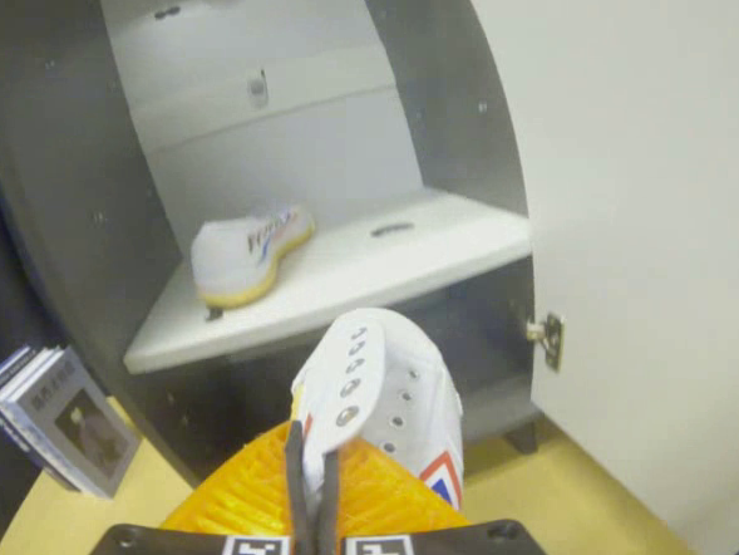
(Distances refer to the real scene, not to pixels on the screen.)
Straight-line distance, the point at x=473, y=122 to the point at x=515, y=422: 32.6 centimetres.
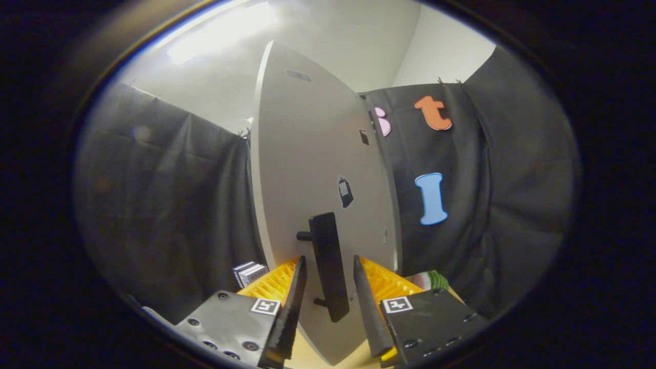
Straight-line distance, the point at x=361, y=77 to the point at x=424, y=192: 175.7 centimetres.
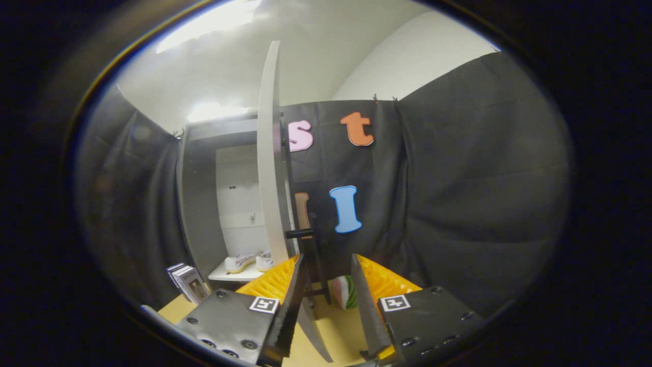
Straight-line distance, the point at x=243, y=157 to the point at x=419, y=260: 115.8 centimetres.
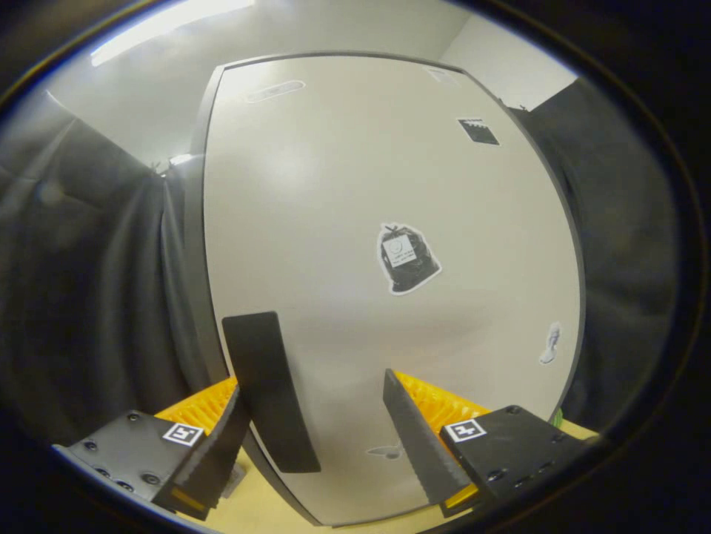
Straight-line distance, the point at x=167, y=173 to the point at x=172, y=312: 70.2 centimetres.
